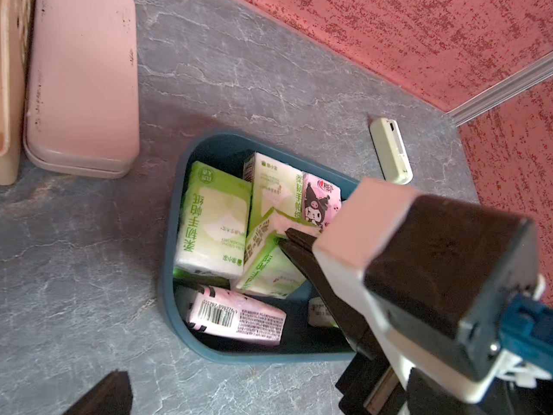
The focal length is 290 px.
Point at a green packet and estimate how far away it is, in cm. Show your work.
Position in the image: (216, 197)
Endpoints: (207, 276), (221, 171)
Size in pixels = sqrt((221 - 207)^2 + (276 - 171)^2) = 106 px
True size ≈ 7.4 cm
Distance from the camera = focal length * true size / size in pixels = 290 * 7.4 / 106 = 20.2 cm
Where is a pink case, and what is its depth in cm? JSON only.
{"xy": [81, 100], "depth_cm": 21.1}
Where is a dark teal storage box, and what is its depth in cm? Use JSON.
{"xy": [222, 149], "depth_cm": 23.9}
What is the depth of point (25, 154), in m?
0.200
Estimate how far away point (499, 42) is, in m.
0.571
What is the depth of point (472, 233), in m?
0.064
